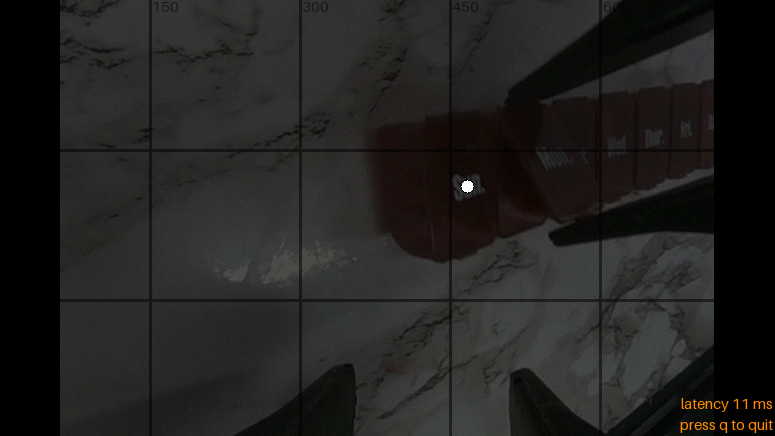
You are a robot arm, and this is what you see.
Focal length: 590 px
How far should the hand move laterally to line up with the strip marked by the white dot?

Right: 1.0 cm

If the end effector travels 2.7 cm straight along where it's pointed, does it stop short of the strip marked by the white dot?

Yes

